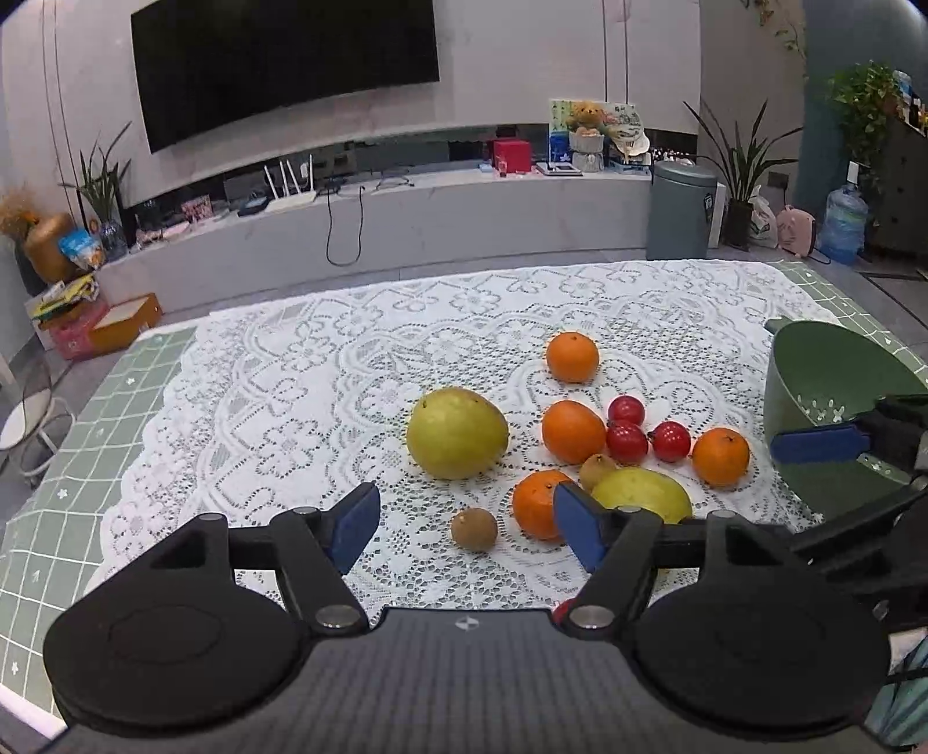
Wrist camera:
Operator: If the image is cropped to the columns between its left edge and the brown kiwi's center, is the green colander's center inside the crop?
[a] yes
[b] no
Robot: [b] no
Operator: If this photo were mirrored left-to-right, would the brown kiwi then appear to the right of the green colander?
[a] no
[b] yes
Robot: [b] yes
